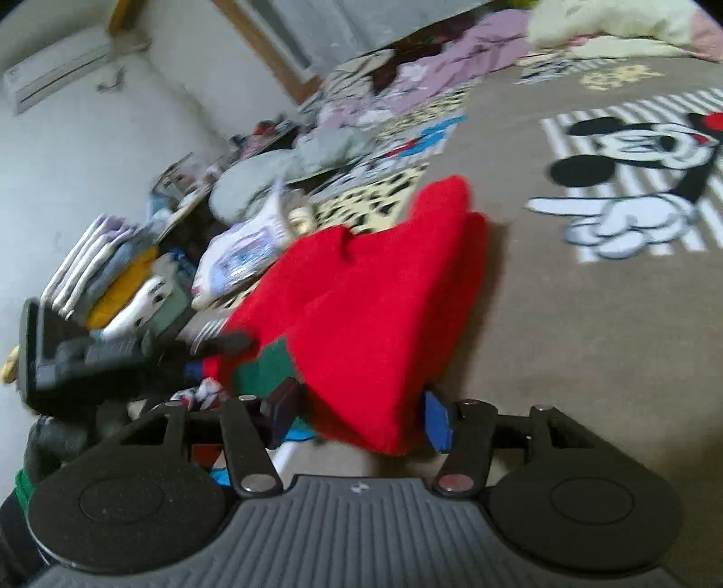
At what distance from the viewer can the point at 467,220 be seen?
0.608 feet

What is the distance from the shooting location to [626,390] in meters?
0.102

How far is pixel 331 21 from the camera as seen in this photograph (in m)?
1.167

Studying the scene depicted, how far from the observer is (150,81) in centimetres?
165.9

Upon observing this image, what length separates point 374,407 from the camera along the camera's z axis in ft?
0.411

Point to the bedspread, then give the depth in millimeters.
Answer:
(565, 339), 140 millimeters

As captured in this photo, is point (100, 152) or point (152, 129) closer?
point (100, 152)

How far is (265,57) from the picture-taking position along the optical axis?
1.503 m

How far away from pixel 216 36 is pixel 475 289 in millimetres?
2296

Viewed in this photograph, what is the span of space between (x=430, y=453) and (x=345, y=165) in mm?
789

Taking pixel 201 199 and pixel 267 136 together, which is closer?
pixel 201 199

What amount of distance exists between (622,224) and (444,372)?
5.86 inches

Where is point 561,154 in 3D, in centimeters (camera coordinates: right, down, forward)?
(19.3, -14.4, 25.3)

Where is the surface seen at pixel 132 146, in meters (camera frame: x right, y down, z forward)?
(-1.415, -1.001, 1.593)

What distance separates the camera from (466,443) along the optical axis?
0.235 feet

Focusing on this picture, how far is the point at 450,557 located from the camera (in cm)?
3.8

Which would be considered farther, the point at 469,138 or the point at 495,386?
the point at 469,138

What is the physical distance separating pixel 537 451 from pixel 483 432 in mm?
16

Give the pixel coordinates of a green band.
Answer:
(267, 367)
